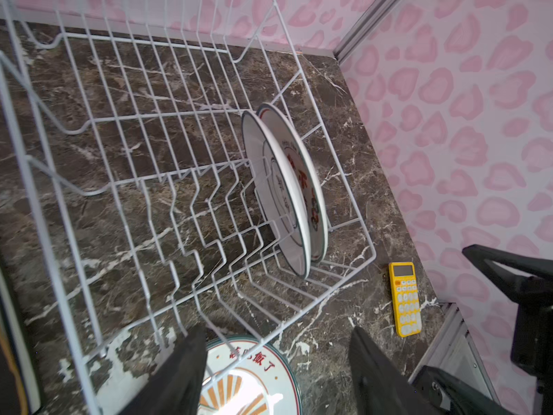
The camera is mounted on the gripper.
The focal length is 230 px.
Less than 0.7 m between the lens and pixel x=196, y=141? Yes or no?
yes
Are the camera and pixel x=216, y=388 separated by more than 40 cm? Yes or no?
no
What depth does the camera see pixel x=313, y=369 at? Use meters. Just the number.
0.365
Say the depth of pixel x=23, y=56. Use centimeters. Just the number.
27.6
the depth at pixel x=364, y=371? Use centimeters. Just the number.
8.0
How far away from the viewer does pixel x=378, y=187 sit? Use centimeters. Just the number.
58.3
